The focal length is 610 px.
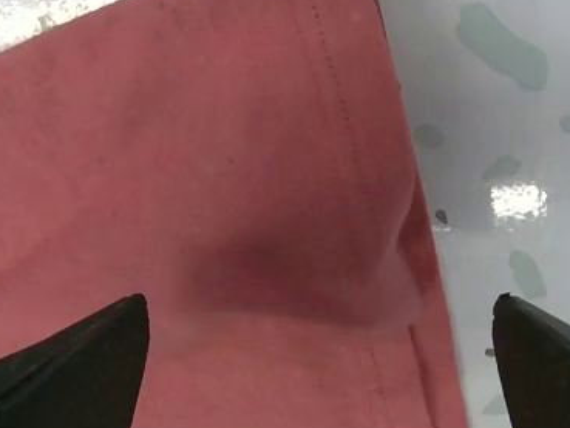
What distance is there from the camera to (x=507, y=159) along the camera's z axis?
176 mm

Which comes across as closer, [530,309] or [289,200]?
[530,309]

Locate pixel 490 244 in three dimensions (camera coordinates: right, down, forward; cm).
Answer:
(6.4, 1.0, 18.6)

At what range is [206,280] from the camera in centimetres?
19.8

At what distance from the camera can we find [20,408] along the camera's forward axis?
0.09 meters

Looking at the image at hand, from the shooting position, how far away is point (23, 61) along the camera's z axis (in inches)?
7.22

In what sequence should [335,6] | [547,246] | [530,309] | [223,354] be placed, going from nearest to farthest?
[530,309] < [335,6] < [547,246] < [223,354]

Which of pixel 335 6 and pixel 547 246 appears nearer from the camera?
pixel 335 6

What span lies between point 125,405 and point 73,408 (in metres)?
0.03

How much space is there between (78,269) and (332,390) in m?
0.10

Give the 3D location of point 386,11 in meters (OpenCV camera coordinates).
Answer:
(0.028, -0.055, 0.166)

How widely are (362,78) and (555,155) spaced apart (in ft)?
0.20

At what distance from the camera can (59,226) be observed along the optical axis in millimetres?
200

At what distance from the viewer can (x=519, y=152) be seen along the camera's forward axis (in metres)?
0.17

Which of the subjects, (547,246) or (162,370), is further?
(162,370)

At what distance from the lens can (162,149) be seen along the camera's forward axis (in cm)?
18.5

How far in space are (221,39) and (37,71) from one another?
2.23 inches

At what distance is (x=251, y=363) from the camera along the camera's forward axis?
21.4 centimetres

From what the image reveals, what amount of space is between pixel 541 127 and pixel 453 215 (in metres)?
0.04

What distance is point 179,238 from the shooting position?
0.19 meters

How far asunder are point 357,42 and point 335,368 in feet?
0.36

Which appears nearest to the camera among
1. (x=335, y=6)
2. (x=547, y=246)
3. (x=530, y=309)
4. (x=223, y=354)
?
(x=530, y=309)

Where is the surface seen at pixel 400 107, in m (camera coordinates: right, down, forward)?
(0.032, -0.030, 0.169)
